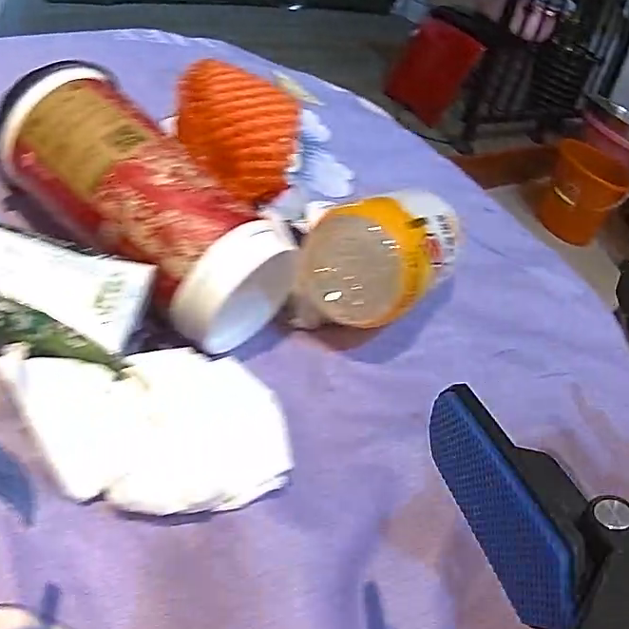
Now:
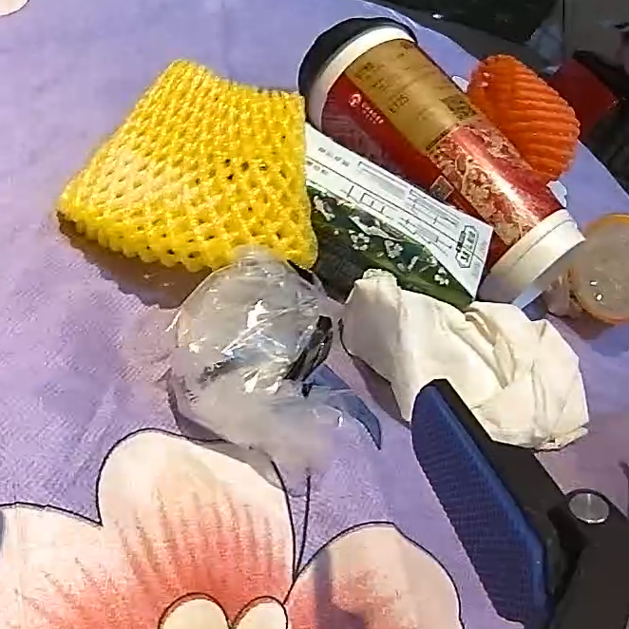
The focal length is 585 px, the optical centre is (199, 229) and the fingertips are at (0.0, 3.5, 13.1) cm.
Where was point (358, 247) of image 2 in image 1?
out of view
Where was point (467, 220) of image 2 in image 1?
[116, 268]
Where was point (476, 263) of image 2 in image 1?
[122, 314]
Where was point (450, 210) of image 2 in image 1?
[96, 261]
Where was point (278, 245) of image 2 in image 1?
out of view
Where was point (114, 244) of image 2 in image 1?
out of view
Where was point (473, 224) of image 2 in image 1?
[123, 270]
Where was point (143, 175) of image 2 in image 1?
out of view
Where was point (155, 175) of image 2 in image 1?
out of view
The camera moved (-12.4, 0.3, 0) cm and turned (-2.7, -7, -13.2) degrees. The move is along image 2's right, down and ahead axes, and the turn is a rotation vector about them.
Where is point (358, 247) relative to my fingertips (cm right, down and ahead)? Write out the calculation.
Same point in image 1: out of view, so can't triangulate
Depth ≈ 22.9 cm
Right of the camera ≈ 6.4 cm
Down from the camera ≈ 0.7 cm
From the fingertips = (right, down, depth) - fingertips = (6.4, 0.7, 22.9) - (0.0, 3.5, 13.1) = (6.4, -2.8, 9.8) cm
Between the fingers? no
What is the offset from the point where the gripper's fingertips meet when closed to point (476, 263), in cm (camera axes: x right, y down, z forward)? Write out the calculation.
Same point in image 1: (122, 314)
Lens distortion: too large to triangulate
Depth ≈ 22.4 cm
Right of the camera ≈ 11.5 cm
Down from the camera ≈ 1.4 cm
From the fingertips = (right, down, depth) - fingertips = (11.5, 1.4, 22.4) - (0.0, 3.5, 13.1) = (11.5, -2.1, 9.3) cm
Between the fingers? no
